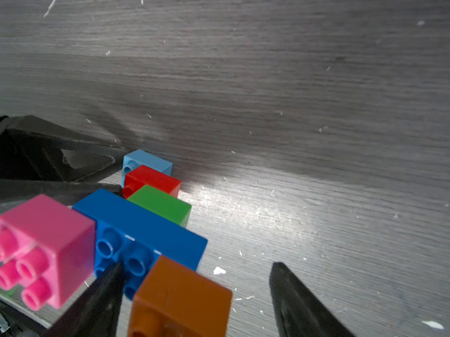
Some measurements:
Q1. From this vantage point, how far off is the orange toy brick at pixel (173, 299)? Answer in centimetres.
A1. Close to 7.1 centimetres.

